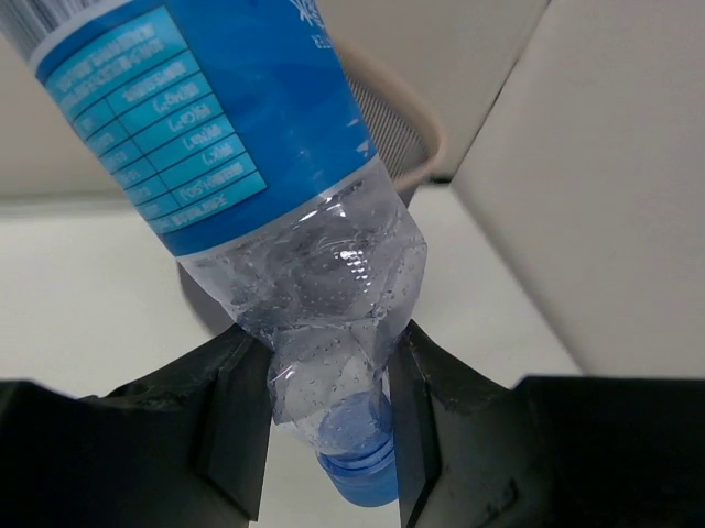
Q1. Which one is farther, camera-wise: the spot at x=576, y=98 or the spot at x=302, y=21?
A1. Of the pair the spot at x=576, y=98 and the spot at x=302, y=21, the one farther out is the spot at x=576, y=98.

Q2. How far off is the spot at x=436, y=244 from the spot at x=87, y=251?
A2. The actual distance between the spot at x=87, y=251 and the spot at x=436, y=244 is close to 55.1 cm.

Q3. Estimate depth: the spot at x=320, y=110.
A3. The distance from the camera to the spot at x=320, y=110 is 9.3 cm.

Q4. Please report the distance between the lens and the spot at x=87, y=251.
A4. By my estimate, the spot at x=87, y=251 is 58.7 cm from the camera.

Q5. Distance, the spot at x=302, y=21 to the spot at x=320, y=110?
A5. The distance separating the spot at x=302, y=21 and the spot at x=320, y=110 is roughly 1.8 cm.

